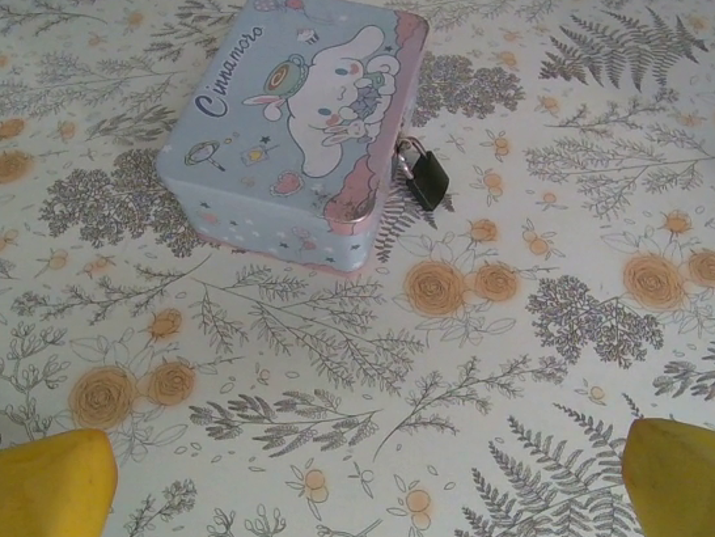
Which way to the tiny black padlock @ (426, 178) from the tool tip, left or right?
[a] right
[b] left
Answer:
[a] right
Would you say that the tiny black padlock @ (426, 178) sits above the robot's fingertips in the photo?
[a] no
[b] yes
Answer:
[b] yes
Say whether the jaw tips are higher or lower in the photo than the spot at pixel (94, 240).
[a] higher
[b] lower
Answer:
[b] lower
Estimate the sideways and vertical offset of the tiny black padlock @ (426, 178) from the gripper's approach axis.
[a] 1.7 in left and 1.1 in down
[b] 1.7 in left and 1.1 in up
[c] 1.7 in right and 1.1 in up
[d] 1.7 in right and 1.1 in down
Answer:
[d] 1.7 in right and 1.1 in down
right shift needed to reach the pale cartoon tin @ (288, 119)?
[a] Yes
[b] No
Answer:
[b] No
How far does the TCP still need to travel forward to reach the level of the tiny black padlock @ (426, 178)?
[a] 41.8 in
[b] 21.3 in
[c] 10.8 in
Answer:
[c] 10.8 in
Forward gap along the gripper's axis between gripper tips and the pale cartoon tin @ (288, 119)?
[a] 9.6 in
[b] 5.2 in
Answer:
[a] 9.6 in
